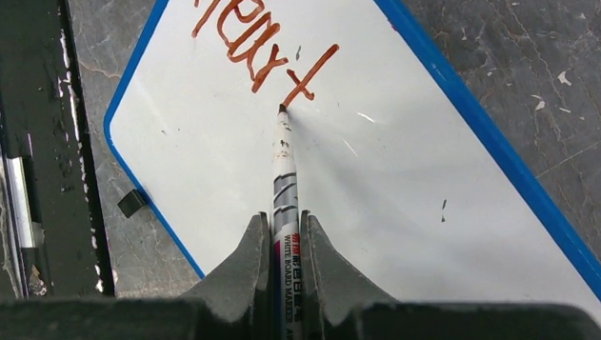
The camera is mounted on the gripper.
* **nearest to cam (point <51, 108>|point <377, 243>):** point <377, 243>
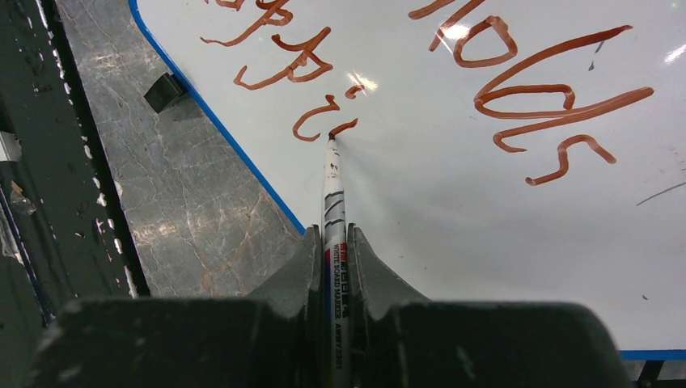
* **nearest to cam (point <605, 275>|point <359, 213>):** point <605, 275>
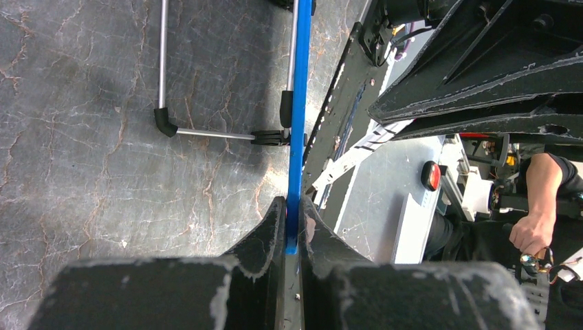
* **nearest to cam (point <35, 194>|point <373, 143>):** point <373, 143>
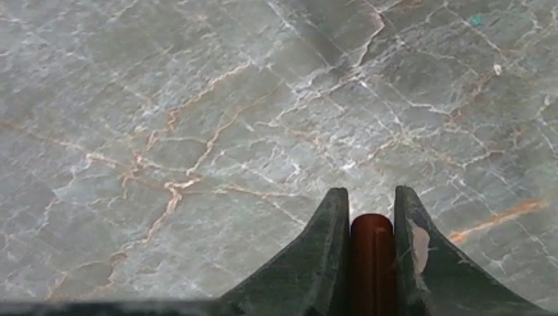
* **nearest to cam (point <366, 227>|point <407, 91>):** point <366, 227>
